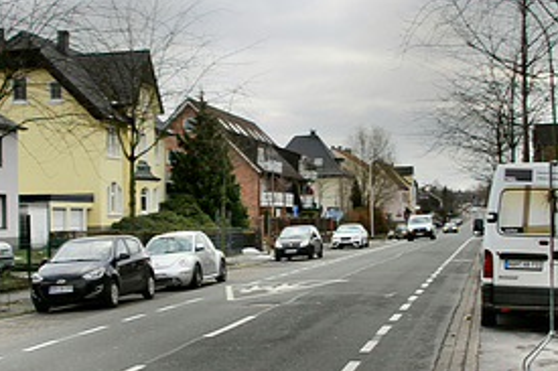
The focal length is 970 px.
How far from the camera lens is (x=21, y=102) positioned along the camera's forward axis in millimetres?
53554

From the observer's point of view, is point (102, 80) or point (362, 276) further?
point (102, 80)

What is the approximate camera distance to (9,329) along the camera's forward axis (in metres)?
17.2

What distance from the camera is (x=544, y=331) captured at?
14.8 m

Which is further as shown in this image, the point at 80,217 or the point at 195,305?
the point at 80,217

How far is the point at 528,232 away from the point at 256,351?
452 centimetres

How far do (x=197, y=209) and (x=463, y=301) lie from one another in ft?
119

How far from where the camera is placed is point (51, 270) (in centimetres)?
2028

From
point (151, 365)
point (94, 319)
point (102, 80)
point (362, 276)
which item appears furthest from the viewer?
point (102, 80)

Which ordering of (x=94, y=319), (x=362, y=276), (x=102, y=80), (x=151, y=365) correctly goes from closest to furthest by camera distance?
1. (x=151, y=365)
2. (x=94, y=319)
3. (x=362, y=276)
4. (x=102, y=80)

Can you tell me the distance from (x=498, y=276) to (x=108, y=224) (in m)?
40.1

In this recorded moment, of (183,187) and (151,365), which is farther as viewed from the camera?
(183,187)

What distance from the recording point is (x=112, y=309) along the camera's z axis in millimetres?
20405

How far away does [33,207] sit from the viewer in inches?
1939

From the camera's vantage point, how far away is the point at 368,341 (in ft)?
45.9

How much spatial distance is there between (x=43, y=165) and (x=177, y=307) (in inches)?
1381

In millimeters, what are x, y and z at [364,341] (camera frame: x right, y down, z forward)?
(1226, 2253, 14004)

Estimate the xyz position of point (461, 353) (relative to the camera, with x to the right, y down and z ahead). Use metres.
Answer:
(2.32, 2.14, 12.35)

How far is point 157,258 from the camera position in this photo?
26110 mm

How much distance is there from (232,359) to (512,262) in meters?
4.70

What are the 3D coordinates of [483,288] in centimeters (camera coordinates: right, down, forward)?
(309, 156, 1467)

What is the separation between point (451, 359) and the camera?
12.0m

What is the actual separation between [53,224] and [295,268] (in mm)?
18072
